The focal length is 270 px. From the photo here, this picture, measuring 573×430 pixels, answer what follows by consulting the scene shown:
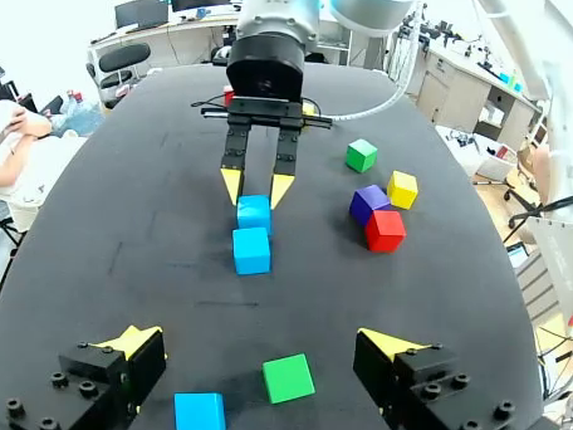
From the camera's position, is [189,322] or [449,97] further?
[449,97]

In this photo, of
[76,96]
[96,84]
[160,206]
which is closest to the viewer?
[160,206]

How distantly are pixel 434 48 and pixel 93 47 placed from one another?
10.019 ft

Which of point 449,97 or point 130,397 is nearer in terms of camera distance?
point 130,397

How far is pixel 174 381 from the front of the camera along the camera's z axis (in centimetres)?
16.4

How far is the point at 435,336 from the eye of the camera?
0.666ft

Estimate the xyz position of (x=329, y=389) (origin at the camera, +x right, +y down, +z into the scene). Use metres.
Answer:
(0.038, 0.134, 0.172)

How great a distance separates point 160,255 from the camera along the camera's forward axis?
24.0cm

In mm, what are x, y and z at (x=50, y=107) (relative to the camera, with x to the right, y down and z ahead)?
(-1866, -946, 1374)

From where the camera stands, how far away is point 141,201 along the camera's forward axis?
0.286 metres

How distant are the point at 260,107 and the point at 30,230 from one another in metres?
0.354

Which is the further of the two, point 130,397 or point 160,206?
point 160,206

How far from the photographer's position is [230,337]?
19.5cm

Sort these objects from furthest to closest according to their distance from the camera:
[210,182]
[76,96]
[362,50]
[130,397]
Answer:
1. [362,50]
2. [76,96]
3. [210,182]
4. [130,397]

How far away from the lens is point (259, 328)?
203 mm

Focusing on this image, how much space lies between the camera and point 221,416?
5.35 inches

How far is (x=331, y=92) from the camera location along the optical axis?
20.49 inches

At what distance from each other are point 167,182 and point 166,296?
0.513ft

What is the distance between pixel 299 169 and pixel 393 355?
0.940ft

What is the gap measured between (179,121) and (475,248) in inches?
19.50

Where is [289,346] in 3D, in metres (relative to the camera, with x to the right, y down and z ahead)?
(0.004, 0.105, 0.195)

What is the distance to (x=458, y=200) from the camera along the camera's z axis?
0.332m

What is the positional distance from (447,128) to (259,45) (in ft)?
6.684
